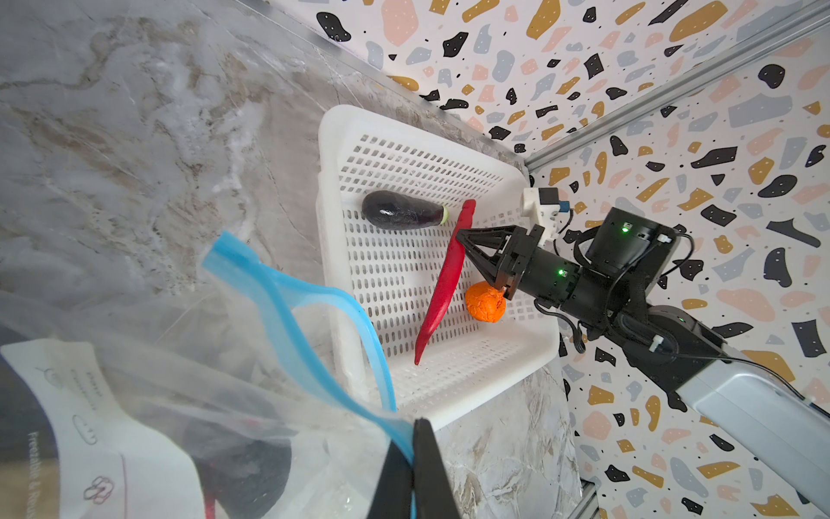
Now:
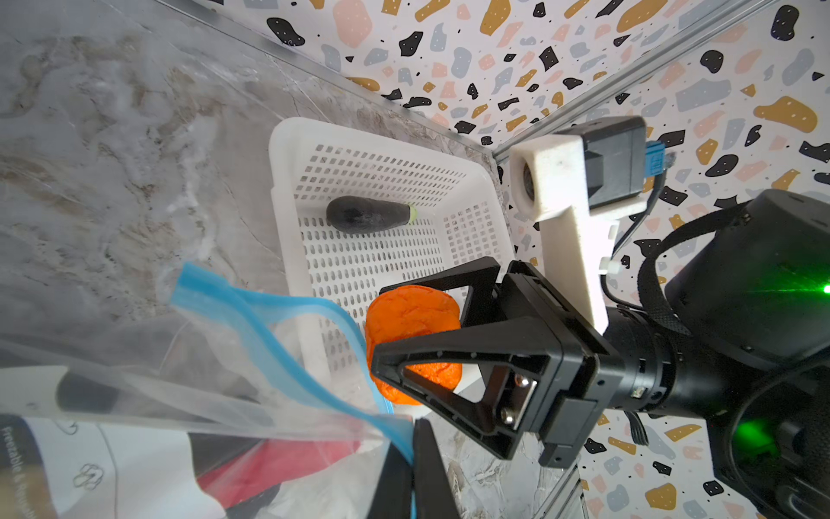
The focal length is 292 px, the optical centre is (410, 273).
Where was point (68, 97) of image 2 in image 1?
[131, 73]
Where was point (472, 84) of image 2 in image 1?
[512, 89]
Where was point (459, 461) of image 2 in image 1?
[477, 473]
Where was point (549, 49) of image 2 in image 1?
[595, 57]
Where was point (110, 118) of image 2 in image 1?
[166, 97]
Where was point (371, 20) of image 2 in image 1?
[418, 19]
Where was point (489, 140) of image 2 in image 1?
[522, 148]
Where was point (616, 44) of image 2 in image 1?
[667, 54]
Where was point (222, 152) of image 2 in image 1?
[267, 138]
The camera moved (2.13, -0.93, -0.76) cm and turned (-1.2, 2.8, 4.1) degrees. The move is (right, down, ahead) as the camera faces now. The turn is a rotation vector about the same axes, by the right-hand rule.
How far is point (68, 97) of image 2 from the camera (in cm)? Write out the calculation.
Same point in image 1: (131, 73)
Lens distortion: small, but non-square pixels can throw off triangulation
Estimated depth ≈ 23.2 cm
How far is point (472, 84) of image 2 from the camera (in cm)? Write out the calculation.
Same point in image 1: (512, 89)
Lens distortion: small, but non-square pixels can throw off triangulation
Estimated depth ≈ 54.4 cm
